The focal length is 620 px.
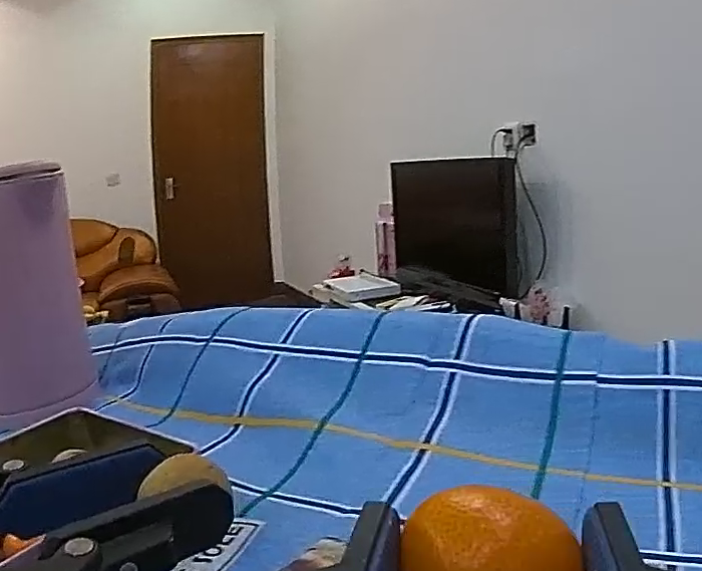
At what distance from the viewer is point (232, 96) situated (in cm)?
444.9

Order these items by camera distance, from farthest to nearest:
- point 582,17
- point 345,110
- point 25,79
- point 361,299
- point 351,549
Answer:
point 25,79 → point 345,110 → point 361,299 → point 582,17 → point 351,549

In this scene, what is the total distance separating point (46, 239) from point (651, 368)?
506 mm

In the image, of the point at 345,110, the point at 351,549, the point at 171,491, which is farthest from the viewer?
the point at 345,110

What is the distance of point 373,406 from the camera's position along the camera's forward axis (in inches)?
17.00

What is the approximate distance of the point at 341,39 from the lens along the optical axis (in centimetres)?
323.2

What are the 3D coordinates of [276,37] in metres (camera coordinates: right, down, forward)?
(-0.635, -1.880, 4.432)

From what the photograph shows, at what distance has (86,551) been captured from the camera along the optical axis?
0.12 m

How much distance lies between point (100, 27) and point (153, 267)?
1.90 meters

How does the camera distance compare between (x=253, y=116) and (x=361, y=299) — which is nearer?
(x=361, y=299)

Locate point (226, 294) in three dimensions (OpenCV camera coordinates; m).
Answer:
(-0.946, 0.053, 4.596)

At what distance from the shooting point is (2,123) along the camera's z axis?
12.585 feet

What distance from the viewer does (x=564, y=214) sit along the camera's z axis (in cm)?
175.9

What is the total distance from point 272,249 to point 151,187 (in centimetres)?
104.6

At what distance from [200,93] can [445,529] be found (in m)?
4.65

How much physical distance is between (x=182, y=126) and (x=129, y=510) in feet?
14.93

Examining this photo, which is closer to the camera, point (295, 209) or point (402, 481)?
point (402, 481)

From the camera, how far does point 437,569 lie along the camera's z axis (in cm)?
10.4

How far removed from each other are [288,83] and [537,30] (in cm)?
266.6

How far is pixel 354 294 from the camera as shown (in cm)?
242.8

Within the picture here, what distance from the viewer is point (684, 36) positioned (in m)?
1.26

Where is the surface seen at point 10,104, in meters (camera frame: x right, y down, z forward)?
(-2.517, -1.337, 3.844)
